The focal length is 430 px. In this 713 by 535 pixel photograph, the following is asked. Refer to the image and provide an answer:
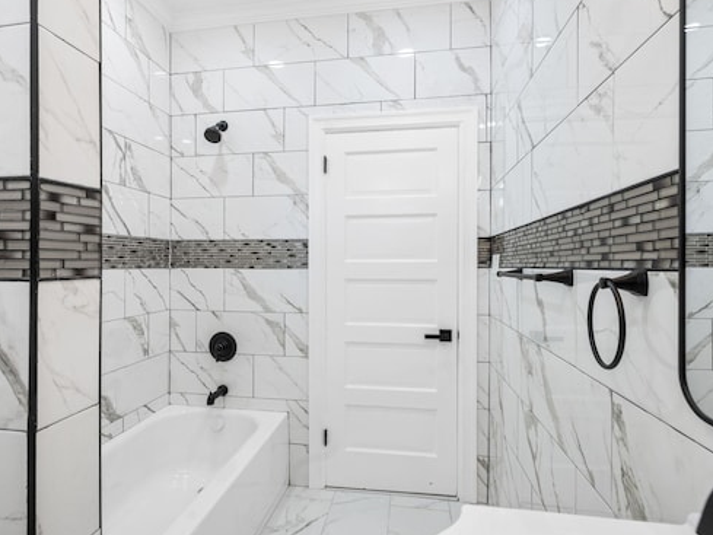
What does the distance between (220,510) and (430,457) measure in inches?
48.1

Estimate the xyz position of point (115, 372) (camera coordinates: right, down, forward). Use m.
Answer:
(-1.23, 0.54, 2.16)

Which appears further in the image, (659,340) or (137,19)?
(137,19)

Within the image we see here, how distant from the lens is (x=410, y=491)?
2448 mm

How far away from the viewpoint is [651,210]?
796 millimetres

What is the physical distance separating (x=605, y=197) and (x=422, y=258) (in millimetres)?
1432

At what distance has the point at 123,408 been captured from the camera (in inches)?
87.5

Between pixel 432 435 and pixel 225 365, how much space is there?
4.20 ft

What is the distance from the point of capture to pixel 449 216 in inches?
94.1

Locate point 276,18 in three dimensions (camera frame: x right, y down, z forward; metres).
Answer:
(-0.47, -1.45, 2.48)

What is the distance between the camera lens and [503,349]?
207cm

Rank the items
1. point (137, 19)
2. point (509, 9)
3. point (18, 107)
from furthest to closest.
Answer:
point (137, 19), point (509, 9), point (18, 107)

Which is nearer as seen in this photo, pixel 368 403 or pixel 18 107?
pixel 18 107

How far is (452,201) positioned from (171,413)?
203 centimetres

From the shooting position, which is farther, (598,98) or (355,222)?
(355,222)

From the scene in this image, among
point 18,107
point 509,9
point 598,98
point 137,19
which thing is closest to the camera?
point 18,107

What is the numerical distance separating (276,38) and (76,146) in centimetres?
205

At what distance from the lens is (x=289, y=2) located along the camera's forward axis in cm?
243

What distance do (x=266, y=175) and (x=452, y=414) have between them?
5.69 feet

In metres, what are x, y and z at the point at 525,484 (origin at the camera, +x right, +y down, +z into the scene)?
(0.65, 0.83, 1.66)

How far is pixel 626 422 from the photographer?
3.01 ft

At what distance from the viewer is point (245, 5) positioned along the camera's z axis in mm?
2465

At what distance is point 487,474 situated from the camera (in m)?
2.37
